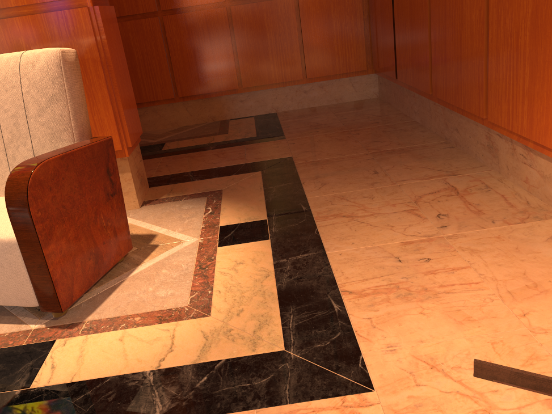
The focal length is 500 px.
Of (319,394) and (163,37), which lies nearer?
(319,394)

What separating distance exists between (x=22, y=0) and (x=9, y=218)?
131 cm

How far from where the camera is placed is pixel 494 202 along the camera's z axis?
237cm

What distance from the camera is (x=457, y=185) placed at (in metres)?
2.62

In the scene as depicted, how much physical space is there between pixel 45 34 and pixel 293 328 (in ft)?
6.44

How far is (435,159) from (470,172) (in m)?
0.30

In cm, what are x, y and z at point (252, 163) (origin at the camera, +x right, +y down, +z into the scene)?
(-17, -30, 347)

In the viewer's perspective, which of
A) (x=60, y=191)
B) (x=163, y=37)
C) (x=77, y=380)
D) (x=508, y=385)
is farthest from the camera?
(x=163, y=37)

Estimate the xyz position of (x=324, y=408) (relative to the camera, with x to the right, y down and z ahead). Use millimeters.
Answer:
(128, 529, 1345)

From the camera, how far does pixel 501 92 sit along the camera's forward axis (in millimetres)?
2432

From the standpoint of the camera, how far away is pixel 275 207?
8.77ft

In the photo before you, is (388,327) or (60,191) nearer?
(388,327)

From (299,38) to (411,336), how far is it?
3.74 metres

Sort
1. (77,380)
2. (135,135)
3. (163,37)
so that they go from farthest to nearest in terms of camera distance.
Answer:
(163,37)
(135,135)
(77,380)

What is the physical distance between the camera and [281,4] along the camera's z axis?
457 cm

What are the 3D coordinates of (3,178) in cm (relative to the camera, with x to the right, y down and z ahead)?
(-121, -13, 221)

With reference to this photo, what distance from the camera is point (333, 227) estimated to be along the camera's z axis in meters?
2.36

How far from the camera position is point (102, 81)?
2622 mm

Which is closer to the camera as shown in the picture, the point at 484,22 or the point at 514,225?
the point at 514,225

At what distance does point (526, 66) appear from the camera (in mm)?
2175

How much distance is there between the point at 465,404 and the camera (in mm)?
1297

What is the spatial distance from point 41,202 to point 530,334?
5.42 ft

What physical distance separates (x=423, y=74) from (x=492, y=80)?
1.02 meters
